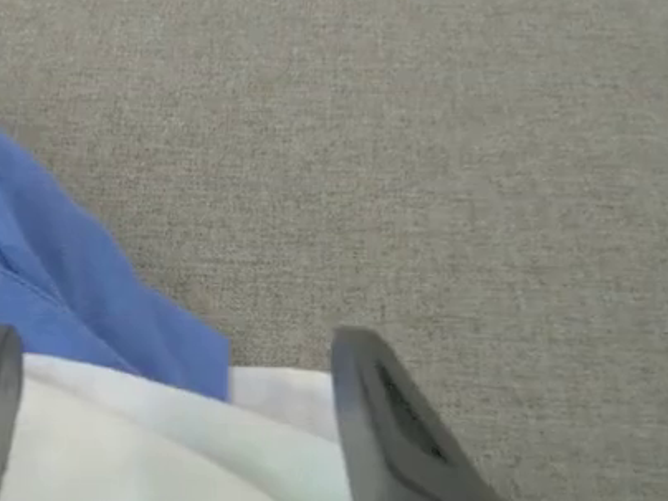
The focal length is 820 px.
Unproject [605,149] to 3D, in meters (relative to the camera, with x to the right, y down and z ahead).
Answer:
(0.072, -0.027, 0.240)

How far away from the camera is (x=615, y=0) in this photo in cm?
28.9

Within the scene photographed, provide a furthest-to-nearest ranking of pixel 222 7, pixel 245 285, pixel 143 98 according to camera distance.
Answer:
pixel 222 7
pixel 143 98
pixel 245 285

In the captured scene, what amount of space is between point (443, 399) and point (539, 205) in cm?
6.6

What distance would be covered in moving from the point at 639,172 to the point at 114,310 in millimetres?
144

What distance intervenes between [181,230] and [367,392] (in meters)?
0.12

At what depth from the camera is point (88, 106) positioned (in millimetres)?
239

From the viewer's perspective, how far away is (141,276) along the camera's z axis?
0.656ft

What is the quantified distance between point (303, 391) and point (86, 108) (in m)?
0.12

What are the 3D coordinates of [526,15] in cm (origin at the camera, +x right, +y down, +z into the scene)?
(5.9, -7.4, 28.1)

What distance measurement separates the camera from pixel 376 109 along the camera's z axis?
0.24 metres

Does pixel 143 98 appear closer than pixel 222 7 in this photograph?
Yes

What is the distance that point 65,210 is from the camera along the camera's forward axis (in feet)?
0.62

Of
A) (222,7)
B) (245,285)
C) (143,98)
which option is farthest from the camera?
(222,7)

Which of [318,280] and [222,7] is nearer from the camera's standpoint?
[318,280]

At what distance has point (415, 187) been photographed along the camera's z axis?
226 millimetres

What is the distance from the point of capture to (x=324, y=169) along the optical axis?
0.23 m

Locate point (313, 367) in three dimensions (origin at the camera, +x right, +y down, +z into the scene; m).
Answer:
(-0.005, 0.027, 0.187)

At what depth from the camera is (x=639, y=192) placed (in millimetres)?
231

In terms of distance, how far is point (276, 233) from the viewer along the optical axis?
0.698 ft

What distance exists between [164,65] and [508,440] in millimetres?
152

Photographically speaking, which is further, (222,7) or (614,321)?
(222,7)
